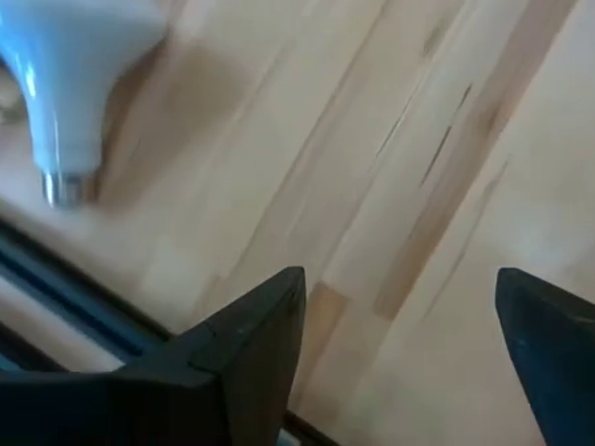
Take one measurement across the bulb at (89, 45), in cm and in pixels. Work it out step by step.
Actual span ≈ 8.4 cm
Edge pixels: (18, 83), (159, 10)
Span in pixels = √((159 − 18)² + (83 − 10)²) = 159 px
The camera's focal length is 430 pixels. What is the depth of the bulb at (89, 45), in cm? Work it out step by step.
Distance = focal length × actual span / span in pixels = 430 × 8.4 / 159 = 22.7 cm
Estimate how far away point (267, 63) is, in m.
0.248
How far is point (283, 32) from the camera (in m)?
0.248
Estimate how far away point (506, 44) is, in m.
0.231
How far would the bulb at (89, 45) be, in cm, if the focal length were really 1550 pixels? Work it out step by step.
Distance = focal length × actual span / span in pixels = 1550 × 8.4 / 159 = 81.9 cm
